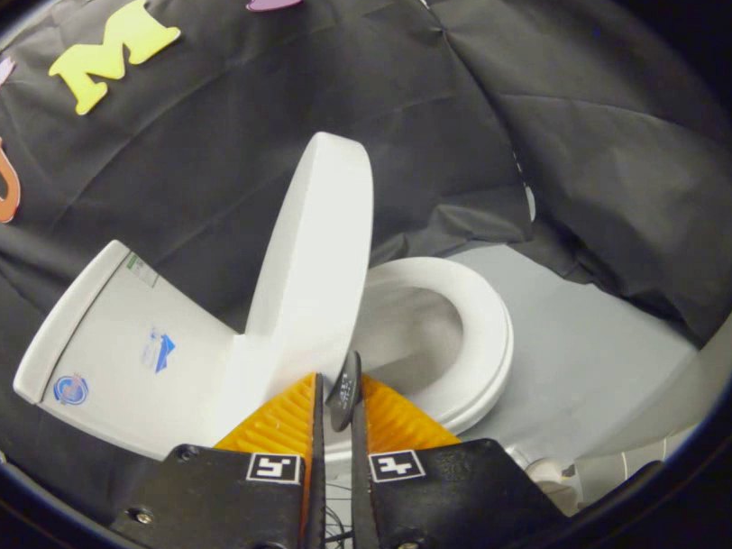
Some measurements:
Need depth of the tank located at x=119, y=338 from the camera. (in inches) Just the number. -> 11.6
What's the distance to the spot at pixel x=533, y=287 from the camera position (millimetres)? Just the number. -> 801
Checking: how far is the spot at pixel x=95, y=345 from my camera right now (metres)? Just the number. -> 0.243
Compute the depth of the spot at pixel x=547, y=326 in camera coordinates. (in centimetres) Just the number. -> 67.1
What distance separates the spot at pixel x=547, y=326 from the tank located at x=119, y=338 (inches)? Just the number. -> 36.8
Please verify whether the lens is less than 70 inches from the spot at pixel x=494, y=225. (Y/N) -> Y
